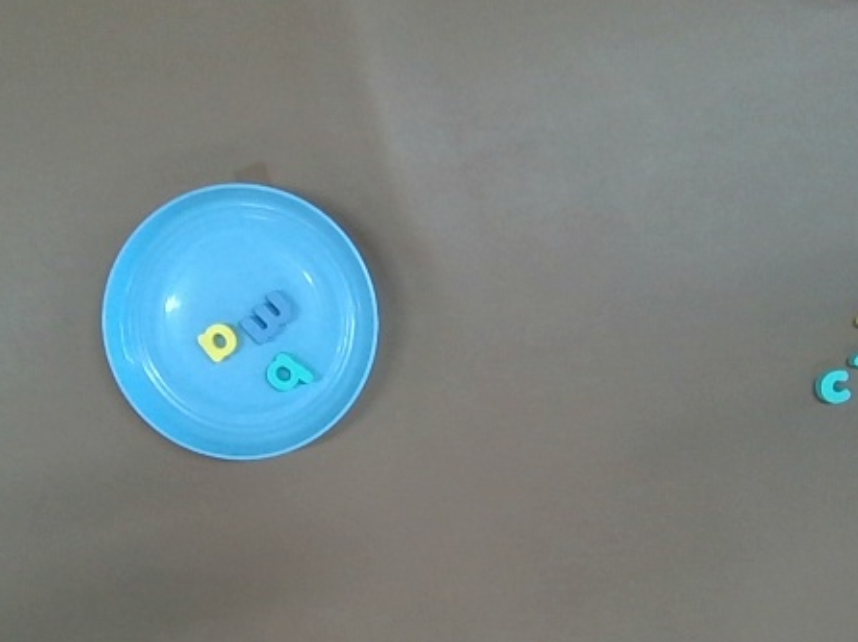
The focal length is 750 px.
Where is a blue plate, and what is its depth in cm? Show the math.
Pixel: (231, 252)
Endpoints: (142, 224), (337, 418)
Apparent size = √((337 - 142)² + (418 - 224)²) = 275 px
Real size ≈ 19.6 cm
Distance from the camera = focal length · real size / apparent size = 750 · 19.6 / 275 = 53.5 cm
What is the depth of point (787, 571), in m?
0.58
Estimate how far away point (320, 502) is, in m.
0.57
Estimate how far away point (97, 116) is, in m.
0.54
